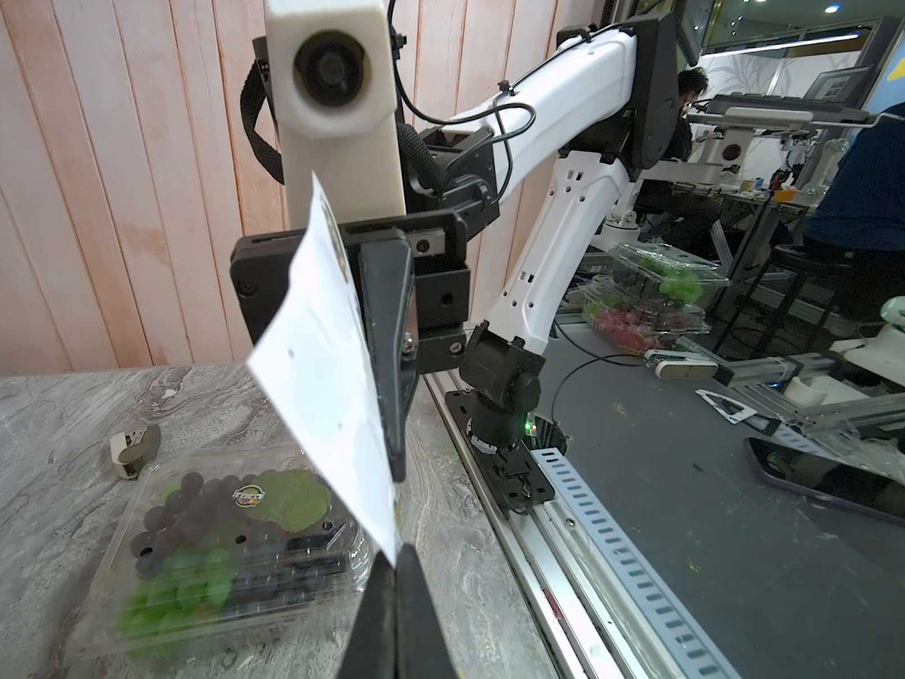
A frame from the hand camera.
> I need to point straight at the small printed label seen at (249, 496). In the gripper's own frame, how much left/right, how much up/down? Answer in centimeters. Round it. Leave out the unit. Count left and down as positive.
[12, 16]
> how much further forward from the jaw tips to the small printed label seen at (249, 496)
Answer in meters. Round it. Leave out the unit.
0.17
